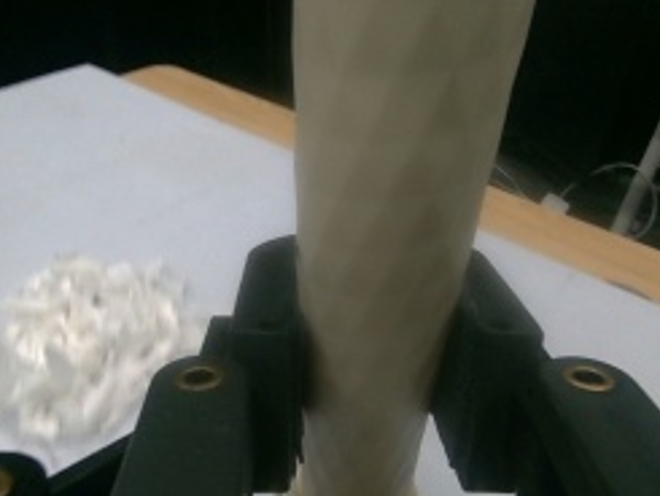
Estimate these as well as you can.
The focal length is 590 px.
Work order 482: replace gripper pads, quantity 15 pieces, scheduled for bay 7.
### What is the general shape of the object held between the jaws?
Roughly cylindrical, narrowing towards the bottom

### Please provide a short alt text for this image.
A robotic gripper grasps a pale, textured column beside a pile of white scraps on a table.

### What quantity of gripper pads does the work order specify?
The work order specifies 15 pieces.

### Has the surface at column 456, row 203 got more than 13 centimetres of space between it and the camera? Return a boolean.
false

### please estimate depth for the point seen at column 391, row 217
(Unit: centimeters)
The point seen at column 391, row 217 sits about 6.9 centimetres away.

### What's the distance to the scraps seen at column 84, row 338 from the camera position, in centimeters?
About 27.5 centimetres from the camera.

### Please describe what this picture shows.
A black two-jawed gripper holds a pale, upright object with a faceted surface above a white-covered table, with a heap of white fragments to the left.

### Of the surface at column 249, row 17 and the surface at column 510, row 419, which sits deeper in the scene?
The surface at column 249, row 17 lies farther out.

